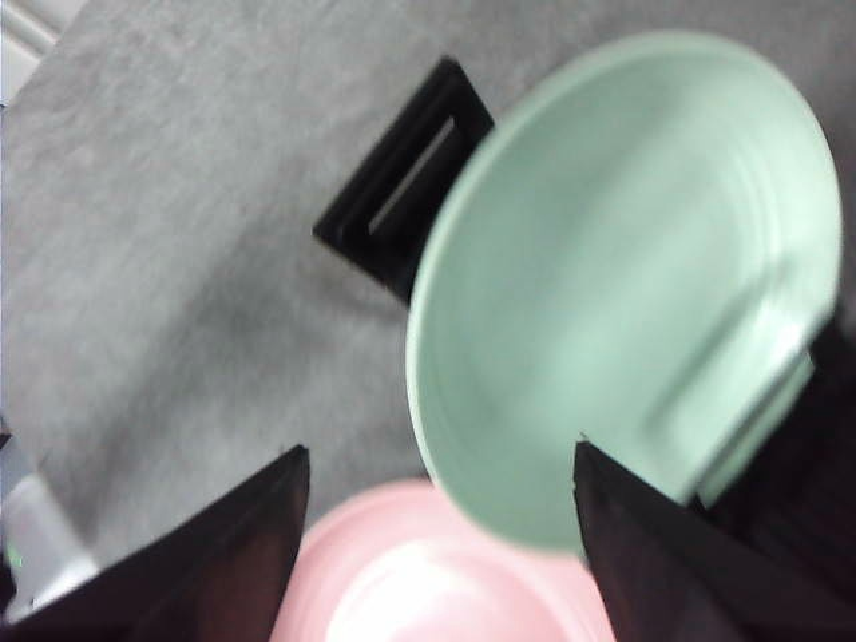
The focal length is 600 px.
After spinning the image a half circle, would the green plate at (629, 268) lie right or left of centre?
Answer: left
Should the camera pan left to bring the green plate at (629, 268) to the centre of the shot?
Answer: no
